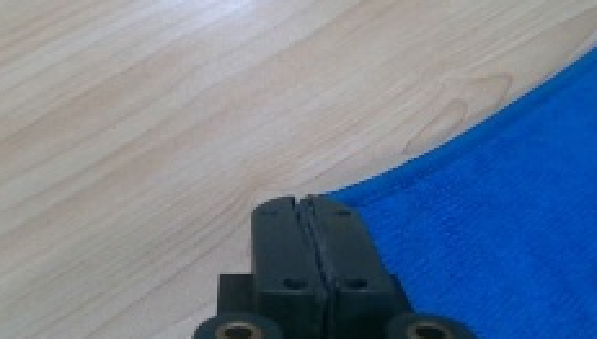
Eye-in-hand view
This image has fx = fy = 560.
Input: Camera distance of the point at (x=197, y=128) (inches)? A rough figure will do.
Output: The depth is 8 in.
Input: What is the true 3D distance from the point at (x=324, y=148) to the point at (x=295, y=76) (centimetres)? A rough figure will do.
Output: ~4 cm
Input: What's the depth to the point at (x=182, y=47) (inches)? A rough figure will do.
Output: 9 in from the camera.
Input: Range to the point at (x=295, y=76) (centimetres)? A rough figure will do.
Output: Depth: 22 cm.
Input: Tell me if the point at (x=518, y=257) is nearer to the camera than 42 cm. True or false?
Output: true
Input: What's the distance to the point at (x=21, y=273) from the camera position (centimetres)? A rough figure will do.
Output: The point at (x=21, y=273) sits about 16 cm away.
